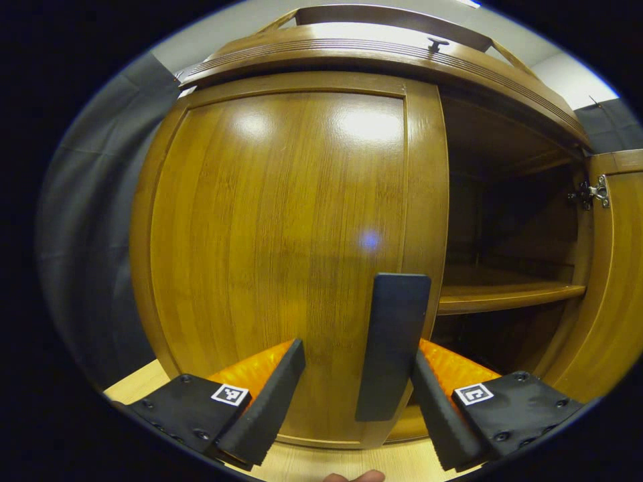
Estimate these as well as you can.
Measured point to point, the surface at (488,366) and the surface at (299,396) are 445 mm apart.
Taking depth into account, the surface at (446,148) and the surface at (253,167) are 146 mm apart.
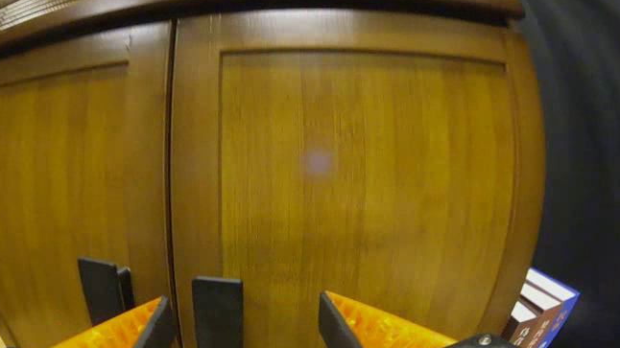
Measured point to point, the surface at (43,72) and the surface at (158,205) are 176 mm apart.
Taking depth into account, the surface at (246,320) and the surface at (489,193) are 205 mm apart.
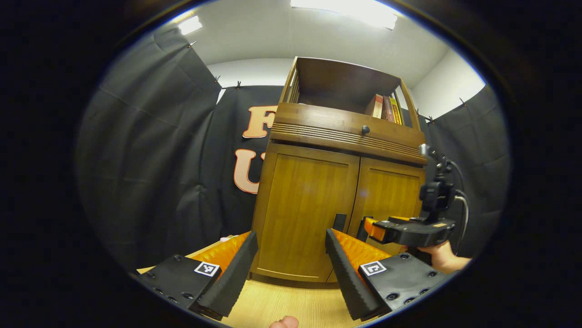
Measured point to point, the surface at (251,129) and the surface at (289,235) are 890 mm apart.
Taking depth into account, the surface at (202,94) and the surface at (234,262) are 1237 mm apart.
